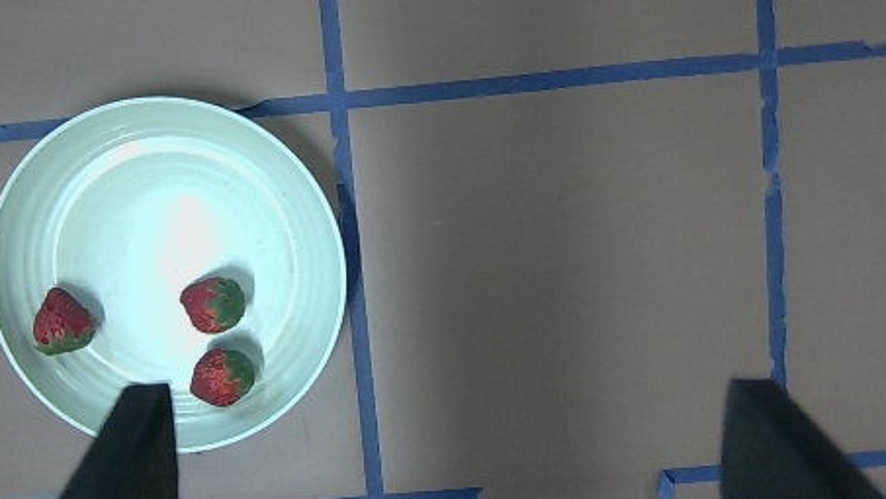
Determine the axial distance between the fingertips and the plate located at (155, 194).
A. 0.348 m
B. 0.563 m
C. 0.910 m
Answer: A
Would you say the strawberry located at (63, 327) is less than 0.8 m from the gripper's fingertips?
A. Yes
B. No
Answer: A
Quick one: lateral offset from the jaws to the plate located at (155, 194)?
A. 0.146 m to the right
B. 0.146 m to the left
Answer: B
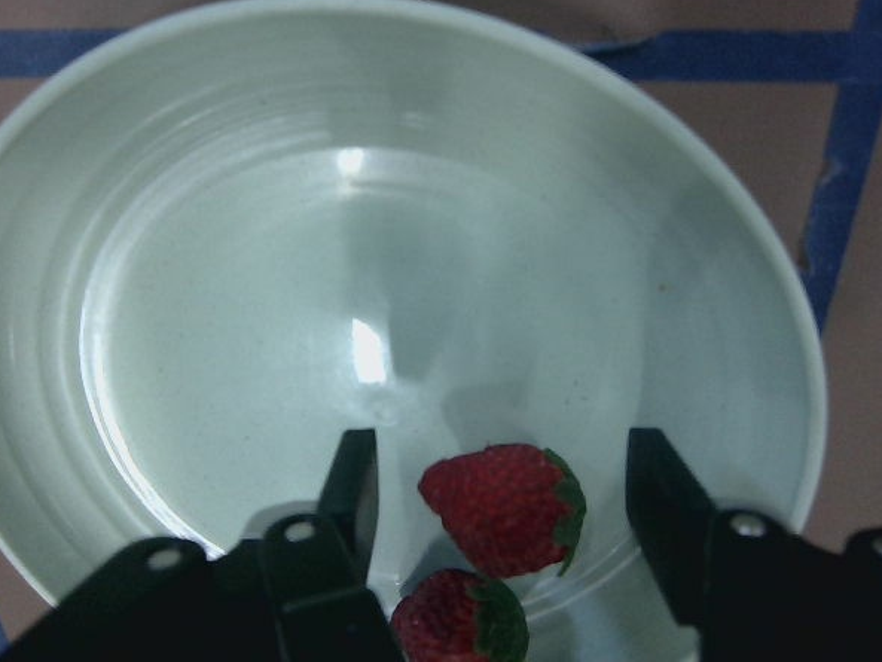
Determine the axial distance between the fingertips and the strawberry located at (509, 505). Report lengths in m.
Answer: 0.005 m
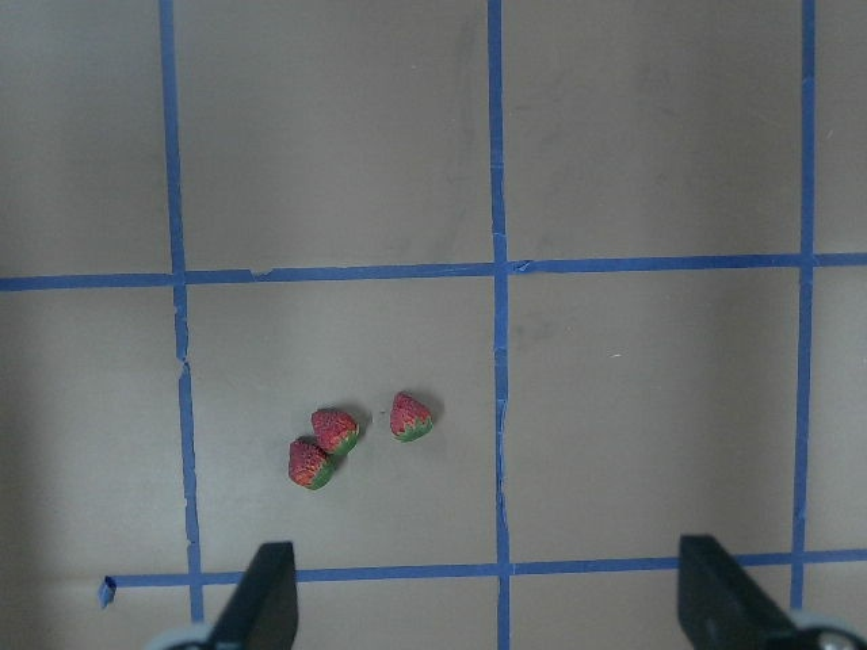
Determine the axial distance between the fingertips and the strawberry located at (411, 416).
A. 0.298 m
B. 0.151 m
C. 0.589 m
Answer: A
